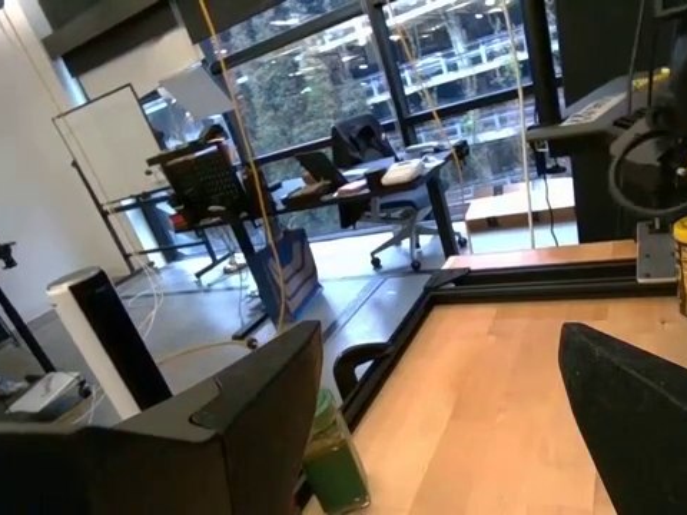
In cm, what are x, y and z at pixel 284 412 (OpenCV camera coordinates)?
(-1.0, 2.7, 8.1)

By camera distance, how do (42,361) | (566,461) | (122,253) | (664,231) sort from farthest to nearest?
(122,253), (42,361), (664,231), (566,461)

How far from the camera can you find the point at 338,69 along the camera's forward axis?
11.291ft

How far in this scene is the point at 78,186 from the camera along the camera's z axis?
4.386 m

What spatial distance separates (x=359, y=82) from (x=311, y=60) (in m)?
0.402

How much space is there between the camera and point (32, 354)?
328.6cm

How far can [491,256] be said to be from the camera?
77.5 cm

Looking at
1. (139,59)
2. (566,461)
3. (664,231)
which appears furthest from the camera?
(139,59)

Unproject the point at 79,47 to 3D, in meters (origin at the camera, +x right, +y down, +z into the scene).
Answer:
(-2.340, -1.869, 4.349)

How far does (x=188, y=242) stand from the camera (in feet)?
14.714

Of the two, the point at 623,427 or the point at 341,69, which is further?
the point at 341,69

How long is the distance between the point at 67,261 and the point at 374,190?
3325 mm

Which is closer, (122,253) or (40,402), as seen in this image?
(40,402)

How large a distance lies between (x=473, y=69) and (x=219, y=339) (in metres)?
2.510

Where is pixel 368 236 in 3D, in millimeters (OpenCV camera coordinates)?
(209, -165, 3716)

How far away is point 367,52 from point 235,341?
2.204m

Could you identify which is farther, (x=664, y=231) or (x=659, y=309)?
(x=664, y=231)

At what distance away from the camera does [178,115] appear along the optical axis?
156.01 inches

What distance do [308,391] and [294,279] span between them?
2.969m

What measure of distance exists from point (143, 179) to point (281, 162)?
130.4 cm

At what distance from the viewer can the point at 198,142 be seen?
2366 mm

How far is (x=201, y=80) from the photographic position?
3567 mm

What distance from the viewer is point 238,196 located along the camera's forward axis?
2397 millimetres
